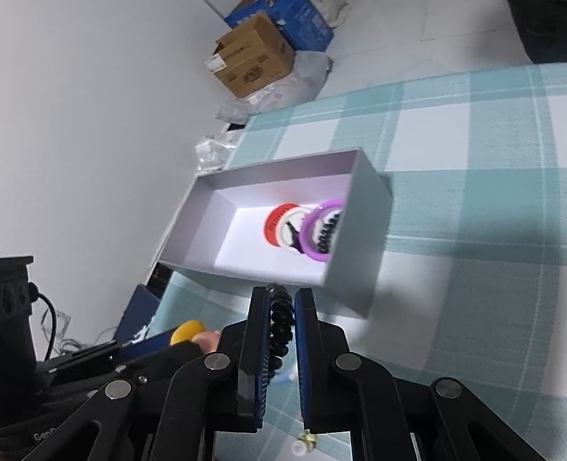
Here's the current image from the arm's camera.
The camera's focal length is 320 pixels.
the spot at 139,68/the spot at 455,219 farther from lens = spot at 139,68
depth to the spot at 231,337 (inches) = 3.8
the spot at 352,185 camera depth (inches) = 7.5
